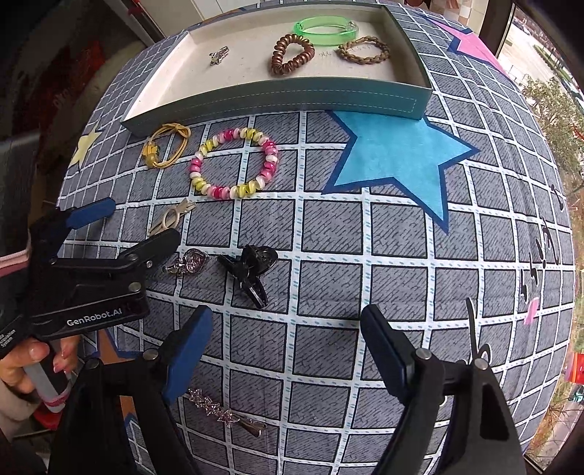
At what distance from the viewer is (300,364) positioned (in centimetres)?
12.6

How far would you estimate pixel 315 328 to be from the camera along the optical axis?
0.418ft

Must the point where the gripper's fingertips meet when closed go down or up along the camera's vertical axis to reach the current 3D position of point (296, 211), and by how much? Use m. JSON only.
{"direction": "up", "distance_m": 0.061}

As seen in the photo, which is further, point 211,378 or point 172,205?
point 172,205

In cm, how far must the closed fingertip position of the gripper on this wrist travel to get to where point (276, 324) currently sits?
1.2

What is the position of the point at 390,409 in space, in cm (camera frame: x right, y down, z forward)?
(6.9, 10.5, 10.8)

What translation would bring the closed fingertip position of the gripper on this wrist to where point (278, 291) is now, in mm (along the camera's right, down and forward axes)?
(-5, -11, 7)

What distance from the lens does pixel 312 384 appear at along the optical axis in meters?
0.123

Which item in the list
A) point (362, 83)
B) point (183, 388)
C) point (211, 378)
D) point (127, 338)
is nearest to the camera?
point (183, 388)

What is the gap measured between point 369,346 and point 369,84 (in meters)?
0.160

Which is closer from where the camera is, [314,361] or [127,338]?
[314,361]

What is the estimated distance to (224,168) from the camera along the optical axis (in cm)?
16.0

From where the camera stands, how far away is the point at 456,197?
0.121 m

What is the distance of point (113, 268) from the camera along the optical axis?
0.306ft

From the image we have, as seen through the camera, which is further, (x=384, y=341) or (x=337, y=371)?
(x=337, y=371)

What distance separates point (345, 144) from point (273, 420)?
19.9cm

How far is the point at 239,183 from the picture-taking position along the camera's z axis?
0.154m

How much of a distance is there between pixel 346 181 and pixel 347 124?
0.165 ft

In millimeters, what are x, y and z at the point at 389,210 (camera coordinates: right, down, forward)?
(65, -24, 130)

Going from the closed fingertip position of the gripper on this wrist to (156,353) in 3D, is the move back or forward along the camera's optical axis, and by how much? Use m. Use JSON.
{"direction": "back", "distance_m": 0.059}

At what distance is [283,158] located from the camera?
0.494 ft

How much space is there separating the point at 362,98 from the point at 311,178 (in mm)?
75

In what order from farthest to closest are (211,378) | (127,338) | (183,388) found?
1. (127,338)
2. (211,378)
3. (183,388)

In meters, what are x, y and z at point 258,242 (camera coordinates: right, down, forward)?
(-0.017, -0.005, 0.144)

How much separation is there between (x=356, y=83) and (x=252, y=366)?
201 millimetres

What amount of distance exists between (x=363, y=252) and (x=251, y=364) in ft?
0.331

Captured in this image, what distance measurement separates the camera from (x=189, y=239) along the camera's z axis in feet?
0.512
